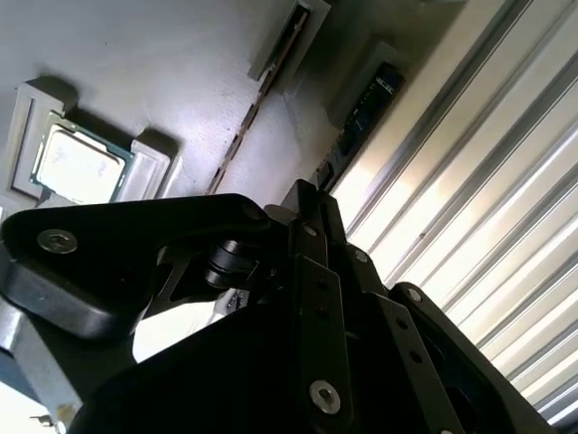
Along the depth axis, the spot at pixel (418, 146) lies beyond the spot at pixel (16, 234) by 114 mm.
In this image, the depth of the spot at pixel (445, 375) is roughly 94 mm.
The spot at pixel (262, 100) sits 167 mm from the camera.
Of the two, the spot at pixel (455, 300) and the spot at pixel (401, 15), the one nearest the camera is the spot at pixel (401, 15).
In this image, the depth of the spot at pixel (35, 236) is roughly 73 mm.
